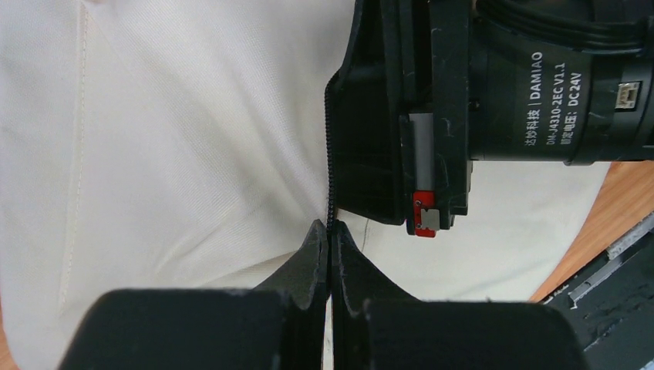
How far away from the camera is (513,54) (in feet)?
0.339

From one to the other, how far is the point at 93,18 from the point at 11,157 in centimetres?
9.9

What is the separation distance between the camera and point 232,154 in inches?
8.22

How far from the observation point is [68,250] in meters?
0.224

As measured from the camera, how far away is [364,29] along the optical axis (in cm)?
11.9

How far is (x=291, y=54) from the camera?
0.198m

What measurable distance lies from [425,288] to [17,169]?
28.3 centimetres

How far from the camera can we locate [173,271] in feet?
0.745

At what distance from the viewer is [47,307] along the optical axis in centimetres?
23.3

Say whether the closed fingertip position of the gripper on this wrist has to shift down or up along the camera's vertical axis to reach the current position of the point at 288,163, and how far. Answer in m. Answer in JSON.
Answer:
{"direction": "up", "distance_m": 0.033}

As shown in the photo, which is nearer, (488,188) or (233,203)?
(233,203)

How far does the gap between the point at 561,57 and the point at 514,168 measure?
0.528 feet

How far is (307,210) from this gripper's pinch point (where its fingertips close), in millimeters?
70

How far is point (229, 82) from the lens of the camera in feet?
0.639

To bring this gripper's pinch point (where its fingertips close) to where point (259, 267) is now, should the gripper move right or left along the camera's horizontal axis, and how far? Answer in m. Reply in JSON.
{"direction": "left", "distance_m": 0.049}

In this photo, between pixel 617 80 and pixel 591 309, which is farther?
pixel 591 309

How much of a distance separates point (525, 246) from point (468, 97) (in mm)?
214

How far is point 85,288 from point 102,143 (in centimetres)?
10.7

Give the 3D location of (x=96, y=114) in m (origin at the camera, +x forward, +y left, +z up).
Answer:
(0.201, 0.144, 0.045)

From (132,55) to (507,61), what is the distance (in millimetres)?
195

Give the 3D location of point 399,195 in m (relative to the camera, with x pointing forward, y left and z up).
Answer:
(0.135, -0.027, -0.003)

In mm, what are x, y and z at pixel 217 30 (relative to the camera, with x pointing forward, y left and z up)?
(186, 65, 89)

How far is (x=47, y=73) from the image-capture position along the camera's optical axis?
19.2cm

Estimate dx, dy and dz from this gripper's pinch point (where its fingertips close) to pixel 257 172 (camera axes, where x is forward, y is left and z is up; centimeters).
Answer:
(6.3, 4.6, 2.7)

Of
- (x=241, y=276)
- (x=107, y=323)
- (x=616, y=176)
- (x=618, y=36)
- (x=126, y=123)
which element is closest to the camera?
(x=107, y=323)

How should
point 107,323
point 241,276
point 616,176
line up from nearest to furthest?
1. point 107,323
2. point 241,276
3. point 616,176

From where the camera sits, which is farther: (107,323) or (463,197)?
(463,197)
